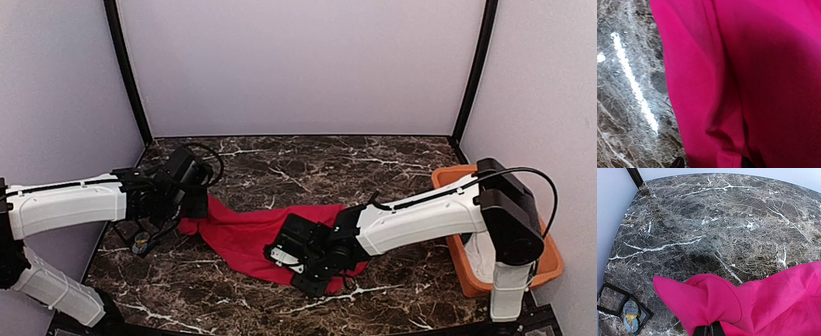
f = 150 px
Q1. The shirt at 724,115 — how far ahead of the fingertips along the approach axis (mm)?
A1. about 17 millimetres

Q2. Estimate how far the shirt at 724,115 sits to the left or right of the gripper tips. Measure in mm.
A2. right: 8 millimetres

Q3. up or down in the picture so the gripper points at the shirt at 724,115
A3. up

